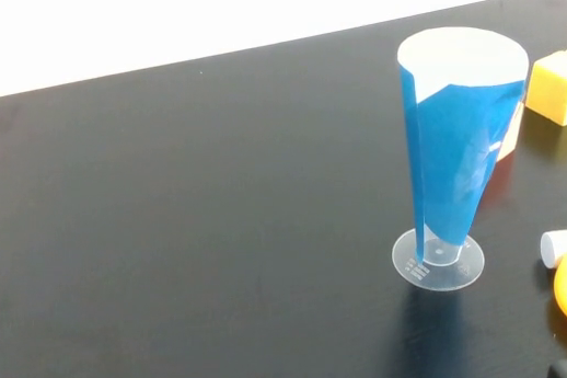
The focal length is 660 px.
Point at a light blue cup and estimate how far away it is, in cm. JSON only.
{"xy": [463, 73], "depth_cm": 29.1}
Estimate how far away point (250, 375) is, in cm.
32.1
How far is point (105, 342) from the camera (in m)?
0.34
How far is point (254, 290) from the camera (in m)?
0.37
